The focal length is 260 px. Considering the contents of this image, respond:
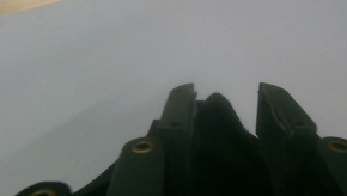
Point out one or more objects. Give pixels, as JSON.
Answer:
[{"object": "cloth", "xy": [216, 119]}]

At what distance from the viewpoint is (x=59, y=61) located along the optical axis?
0.172m

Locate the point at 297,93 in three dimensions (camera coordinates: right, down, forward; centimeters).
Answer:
(9.4, -0.3, 18.7)

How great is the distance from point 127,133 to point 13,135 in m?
0.057

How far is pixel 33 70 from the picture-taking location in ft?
0.543

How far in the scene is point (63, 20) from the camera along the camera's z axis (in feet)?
0.628

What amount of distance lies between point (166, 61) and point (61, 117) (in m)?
0.076

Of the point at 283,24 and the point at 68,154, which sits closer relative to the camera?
the point at 68,154

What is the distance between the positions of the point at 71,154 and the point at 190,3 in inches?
6.22

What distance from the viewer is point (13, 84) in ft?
0.521

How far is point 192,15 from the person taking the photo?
0.217 metres

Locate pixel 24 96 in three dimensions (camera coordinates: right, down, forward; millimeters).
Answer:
(-84, -1, 156)

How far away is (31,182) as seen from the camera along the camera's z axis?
131 millimetres

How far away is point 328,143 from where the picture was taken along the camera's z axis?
69mm

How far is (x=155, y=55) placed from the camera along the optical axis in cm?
18.7

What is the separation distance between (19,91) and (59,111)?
0.087ft

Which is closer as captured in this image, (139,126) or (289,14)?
(139,126)

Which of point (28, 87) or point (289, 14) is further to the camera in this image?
point (289, 14)
